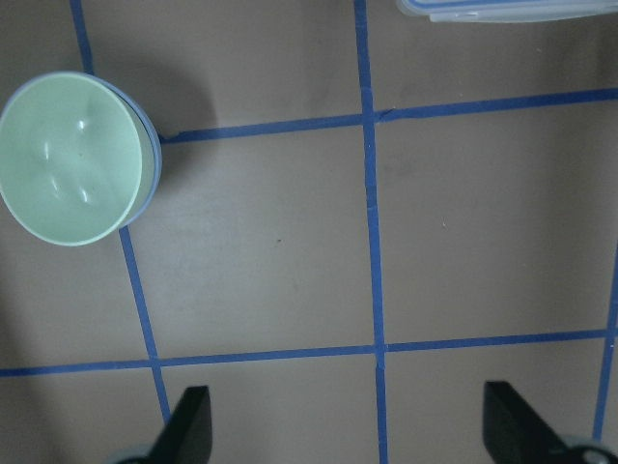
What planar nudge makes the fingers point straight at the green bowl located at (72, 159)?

left by 23.0 cm, up by 9.5 cm

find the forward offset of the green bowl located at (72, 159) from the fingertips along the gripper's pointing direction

26.1 cm

